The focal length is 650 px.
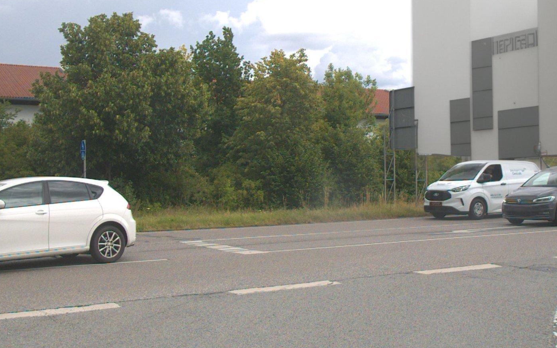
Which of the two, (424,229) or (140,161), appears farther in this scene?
(140,161)

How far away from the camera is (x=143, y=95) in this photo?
84.1ft

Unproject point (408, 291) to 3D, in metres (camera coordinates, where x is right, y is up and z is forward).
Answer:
(1.56, -1.34, 7.80)

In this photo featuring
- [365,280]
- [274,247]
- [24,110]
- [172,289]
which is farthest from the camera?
[24,110]

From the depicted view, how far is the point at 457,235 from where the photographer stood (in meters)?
14.9

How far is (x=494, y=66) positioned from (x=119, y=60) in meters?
23.9

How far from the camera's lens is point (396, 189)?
33.5 m

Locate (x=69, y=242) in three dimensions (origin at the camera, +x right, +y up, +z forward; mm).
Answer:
(-3419, -1066, 10531)

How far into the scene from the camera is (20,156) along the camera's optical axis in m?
30.2

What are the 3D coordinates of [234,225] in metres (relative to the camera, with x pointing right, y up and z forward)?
(-1.38, -1.53, 20.05)

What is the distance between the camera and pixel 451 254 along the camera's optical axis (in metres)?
11.4

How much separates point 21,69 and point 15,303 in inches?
1902

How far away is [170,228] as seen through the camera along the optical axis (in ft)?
62.6

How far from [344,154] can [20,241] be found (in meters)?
22.7

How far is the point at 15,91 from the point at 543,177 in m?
33.9

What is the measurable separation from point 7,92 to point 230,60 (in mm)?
15628

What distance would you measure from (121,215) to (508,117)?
32258 mm

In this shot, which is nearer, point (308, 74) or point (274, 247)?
point (274, 247)

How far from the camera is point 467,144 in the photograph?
40294 mm

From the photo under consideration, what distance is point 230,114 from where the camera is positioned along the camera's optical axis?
35.5 m

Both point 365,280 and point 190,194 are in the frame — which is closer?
point 365,280

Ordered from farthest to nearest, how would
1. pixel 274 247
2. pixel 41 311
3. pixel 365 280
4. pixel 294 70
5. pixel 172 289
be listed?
pixel 294 70
pixel 274 247
pixel 365 280
pixel 172 289
pixel 41 311

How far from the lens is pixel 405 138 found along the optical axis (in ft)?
87.7
